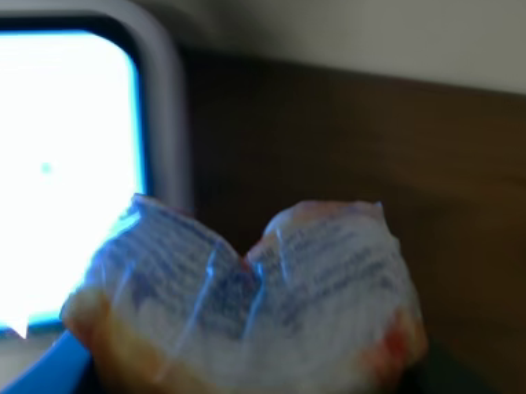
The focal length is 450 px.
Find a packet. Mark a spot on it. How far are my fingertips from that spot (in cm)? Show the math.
Where the fingertips would meet: at (233, 308), depth ~ 9.5 cm
Packet: at (291, 318), depth ~ 6.4 cm
Forward = object depth - fingertip depth = 6.4 - 9.5 = -3.1 cm
Right of the fingertips ~ 0.8 cm
Down from the fingertips ~ -1.0 cm
Distance = sqrt(forward**2 + right**2 + down**2) = sqrt((-3.1)**2 + 0.8**2 + (-1.0)**2) = 3.4 cm
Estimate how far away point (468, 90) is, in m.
0.243
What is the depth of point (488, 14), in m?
0.246
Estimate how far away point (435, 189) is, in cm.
21.9
